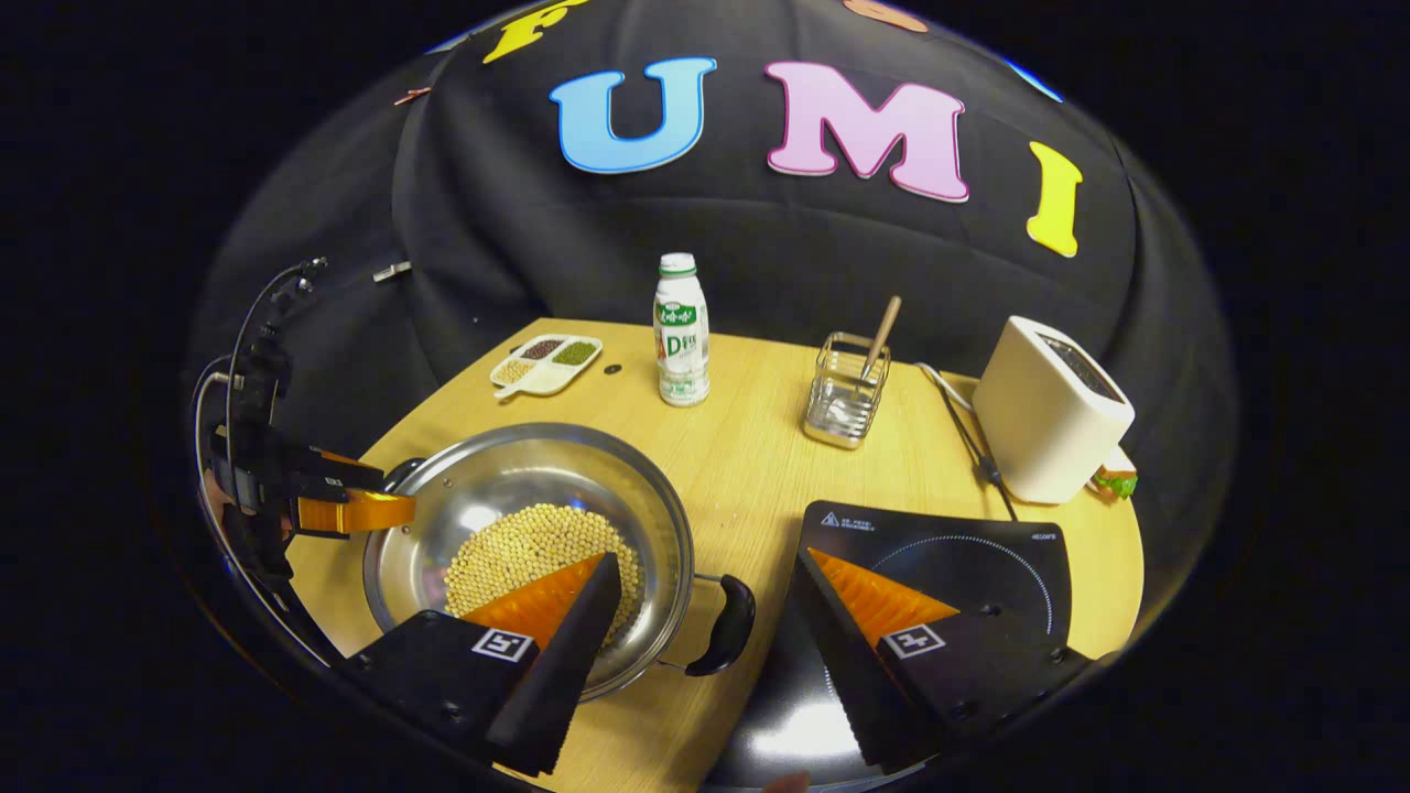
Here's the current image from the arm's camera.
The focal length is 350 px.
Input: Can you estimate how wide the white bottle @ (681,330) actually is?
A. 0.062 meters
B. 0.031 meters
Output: A
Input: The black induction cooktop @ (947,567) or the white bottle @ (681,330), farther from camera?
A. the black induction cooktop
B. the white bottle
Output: B
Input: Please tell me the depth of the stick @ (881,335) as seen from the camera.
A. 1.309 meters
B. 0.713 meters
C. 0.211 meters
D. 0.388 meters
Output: D
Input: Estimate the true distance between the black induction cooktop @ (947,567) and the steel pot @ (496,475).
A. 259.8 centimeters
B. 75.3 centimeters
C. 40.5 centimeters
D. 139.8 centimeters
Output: C
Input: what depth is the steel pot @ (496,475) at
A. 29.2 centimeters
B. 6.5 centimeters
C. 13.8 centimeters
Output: A
